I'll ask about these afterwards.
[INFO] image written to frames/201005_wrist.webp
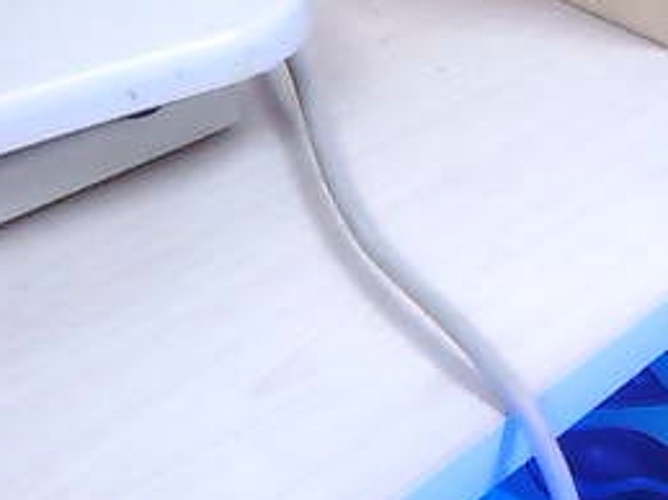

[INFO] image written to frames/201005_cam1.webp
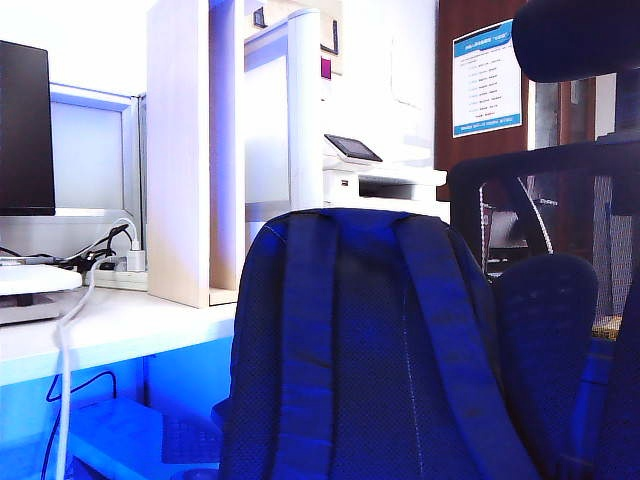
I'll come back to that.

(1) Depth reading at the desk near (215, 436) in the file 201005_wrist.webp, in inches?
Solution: It's 11.8 in away.
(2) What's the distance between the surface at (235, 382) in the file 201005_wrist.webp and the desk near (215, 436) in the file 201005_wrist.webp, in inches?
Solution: About 0.8 in apart.
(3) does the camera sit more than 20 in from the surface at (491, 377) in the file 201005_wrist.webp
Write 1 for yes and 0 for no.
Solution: 0
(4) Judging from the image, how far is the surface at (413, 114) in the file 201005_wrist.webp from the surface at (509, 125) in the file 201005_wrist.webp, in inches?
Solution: Looks like 1.4 in.
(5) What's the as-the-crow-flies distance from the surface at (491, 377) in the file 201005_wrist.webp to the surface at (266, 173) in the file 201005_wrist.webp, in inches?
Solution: About 4.7 in apart.
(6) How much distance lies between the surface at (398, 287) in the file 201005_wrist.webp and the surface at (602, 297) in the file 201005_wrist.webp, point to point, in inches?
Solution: 2.4 in or so.
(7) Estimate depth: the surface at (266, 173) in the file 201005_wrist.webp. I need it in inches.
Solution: I'd estimate 15.5 in.
